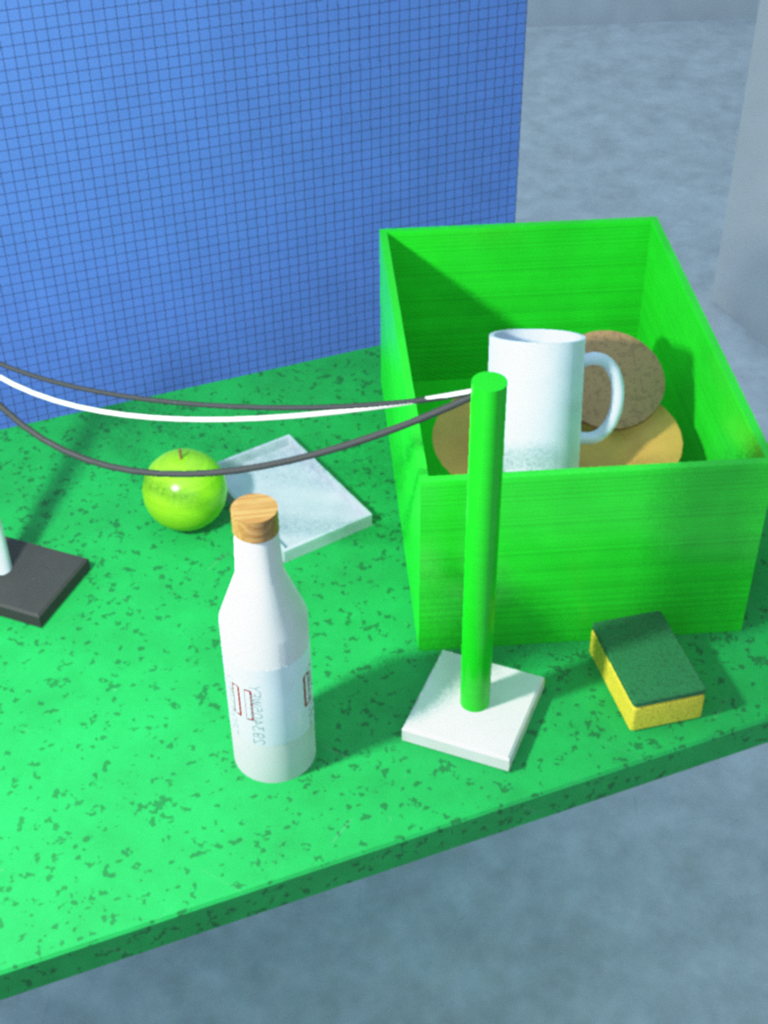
camera to the tray near (298,497) distance pls
I need it in m. Return JSON.
=> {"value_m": 1.26}
Which of the mug near (548,396) and the surface at (423,204) is at the greater distance from the camera? Return JSON.
=> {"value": "surface at (423,204)"}
I want to know how far the sponge near (646,670) is from the camera. I need it in m. Return JSON.
=> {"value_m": 1.05}
From this vantage point, how far off is the bottle near (266,651) (m)? Return JSON.
=> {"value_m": 0.93}
Please compute the straight-line distance between the sponge near (646,670) and the tray near (298,497). I need it in m. Return JSON.
=> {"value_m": 0.37}
Taking 1.2 m as the threshold, is the surface at (462,208) beyond it from the camera? Return JSON.
=> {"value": true}
I'd like to know which is nearer the camera: the surface at (361,76) or the surface at (275,773). Return JSON.
=> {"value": "surface at (275,773)"}
What distance is the surface at (668,305) from the camera at (m)? Return JSON.
=> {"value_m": 1.27}
